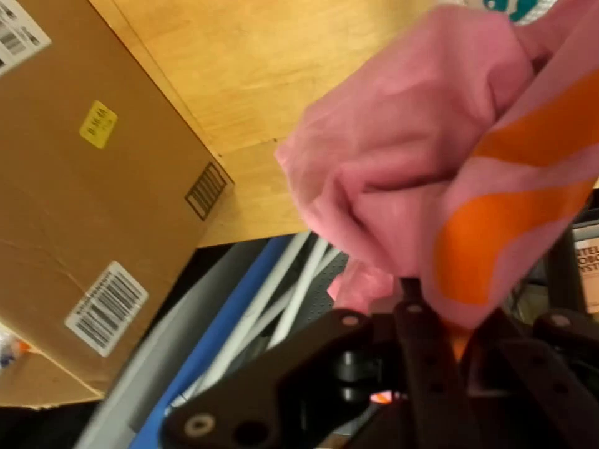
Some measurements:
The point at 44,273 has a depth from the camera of 404 mm.
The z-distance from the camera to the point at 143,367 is 1268 mm.
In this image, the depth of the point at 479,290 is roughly 124 mm.
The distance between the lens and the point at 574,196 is 123 mm.
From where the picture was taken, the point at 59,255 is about 419 mm away.
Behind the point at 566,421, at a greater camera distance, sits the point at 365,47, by 377 mm.
